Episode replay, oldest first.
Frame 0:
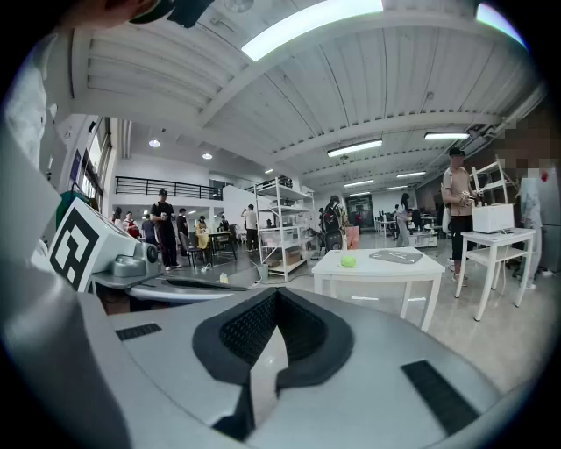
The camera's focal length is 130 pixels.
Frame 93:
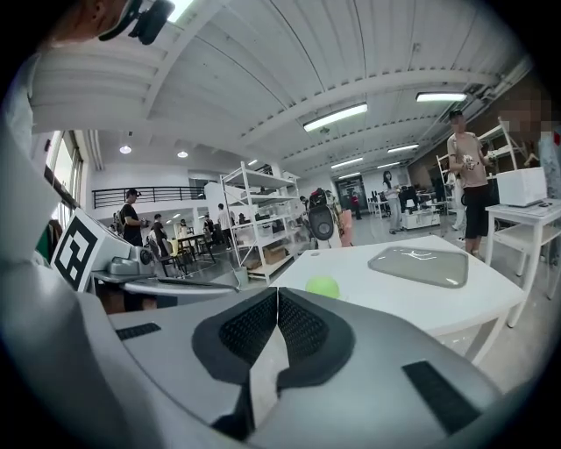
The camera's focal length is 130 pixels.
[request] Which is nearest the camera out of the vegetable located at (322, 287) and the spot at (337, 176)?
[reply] vegetable located at (322, 287)
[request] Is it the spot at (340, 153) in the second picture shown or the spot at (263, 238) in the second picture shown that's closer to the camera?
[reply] spot at (263, 238) in the second picture shown
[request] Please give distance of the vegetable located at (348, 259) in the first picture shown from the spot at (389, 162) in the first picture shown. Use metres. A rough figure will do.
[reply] 5.1
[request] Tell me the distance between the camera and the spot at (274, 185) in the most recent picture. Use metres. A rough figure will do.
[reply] 3.4
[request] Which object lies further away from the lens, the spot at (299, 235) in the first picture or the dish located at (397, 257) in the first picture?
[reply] spot at (299, 235) in the first picture
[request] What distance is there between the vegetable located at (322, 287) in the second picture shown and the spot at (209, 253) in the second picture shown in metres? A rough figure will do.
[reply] 3.1
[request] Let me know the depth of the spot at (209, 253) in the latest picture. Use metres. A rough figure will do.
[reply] 2.9
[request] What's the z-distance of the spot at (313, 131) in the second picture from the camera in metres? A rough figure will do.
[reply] 3.0
